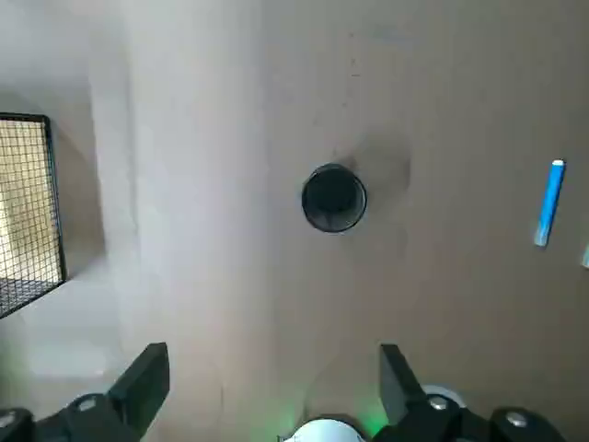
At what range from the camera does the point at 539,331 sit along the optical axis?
609 mm

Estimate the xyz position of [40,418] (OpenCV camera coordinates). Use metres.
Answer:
(-0.536, 0.411, 0.744)

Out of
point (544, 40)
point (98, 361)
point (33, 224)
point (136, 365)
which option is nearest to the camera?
point (136, 365)

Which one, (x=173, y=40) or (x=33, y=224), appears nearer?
(x=173, y=40)

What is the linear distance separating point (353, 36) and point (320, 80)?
7.7 cm

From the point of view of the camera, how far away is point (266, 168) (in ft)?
1.890

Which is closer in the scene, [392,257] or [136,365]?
[136,365]

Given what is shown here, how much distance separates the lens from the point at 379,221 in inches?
22.97

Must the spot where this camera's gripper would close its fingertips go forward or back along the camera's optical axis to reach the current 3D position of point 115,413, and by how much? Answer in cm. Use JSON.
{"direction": "back", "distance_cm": 6.0}

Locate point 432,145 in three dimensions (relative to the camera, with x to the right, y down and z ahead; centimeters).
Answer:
(21.0, -11.8, 54.7)

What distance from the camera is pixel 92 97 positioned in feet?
1.867

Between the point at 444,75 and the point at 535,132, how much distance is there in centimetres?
16.2

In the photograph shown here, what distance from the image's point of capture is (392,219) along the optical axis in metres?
0.581

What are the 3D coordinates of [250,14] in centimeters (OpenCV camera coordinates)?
(-6.6, -30.7, 52.1)

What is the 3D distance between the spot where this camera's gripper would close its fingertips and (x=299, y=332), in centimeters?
51.2

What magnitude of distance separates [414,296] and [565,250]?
0.249 metres

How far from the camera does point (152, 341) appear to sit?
676 millimetres

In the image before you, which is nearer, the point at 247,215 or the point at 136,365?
the point at 136,365

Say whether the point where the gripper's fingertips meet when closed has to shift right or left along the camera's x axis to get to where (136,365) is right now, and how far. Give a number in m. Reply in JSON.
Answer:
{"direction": "left", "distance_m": 0.045}

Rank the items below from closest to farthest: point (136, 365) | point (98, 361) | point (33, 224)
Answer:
point (136, 365) → point (33, 224) → point (98, 361)

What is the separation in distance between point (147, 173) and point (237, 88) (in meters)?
0.206

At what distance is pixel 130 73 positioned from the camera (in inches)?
21.86

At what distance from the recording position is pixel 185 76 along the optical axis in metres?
0.550

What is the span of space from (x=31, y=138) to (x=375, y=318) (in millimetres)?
654

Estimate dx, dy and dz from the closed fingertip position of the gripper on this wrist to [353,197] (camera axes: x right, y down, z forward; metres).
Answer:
(0.097, -0.093, 0.391)

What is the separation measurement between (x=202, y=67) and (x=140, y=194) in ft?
0.764

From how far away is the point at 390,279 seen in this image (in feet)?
1.992
